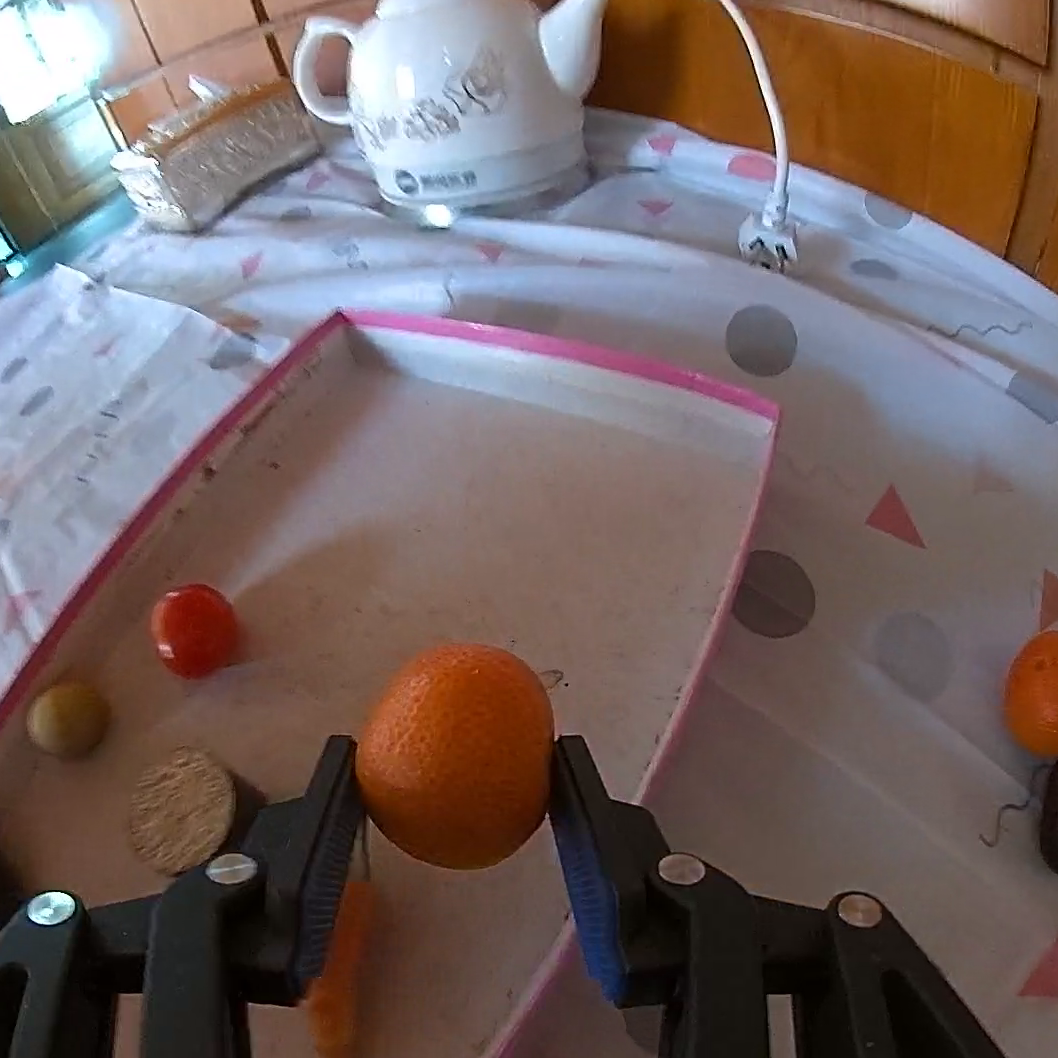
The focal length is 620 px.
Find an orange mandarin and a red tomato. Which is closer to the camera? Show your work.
Orange mandarin: at (457, 756), depth ≈ 9.4 cm
Red tomato: at (194, 631), depth ≈ 17.7 cm
Depths: 9.4 < 17.7
Answer: orange mandarin
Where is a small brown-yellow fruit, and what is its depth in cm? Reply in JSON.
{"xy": [69, 718], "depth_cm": 17.2}
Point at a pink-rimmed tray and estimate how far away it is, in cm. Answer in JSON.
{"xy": [567, 361], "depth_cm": 20.6}
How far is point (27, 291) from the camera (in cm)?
50.7
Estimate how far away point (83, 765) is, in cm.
18.2
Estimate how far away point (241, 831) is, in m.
0.140
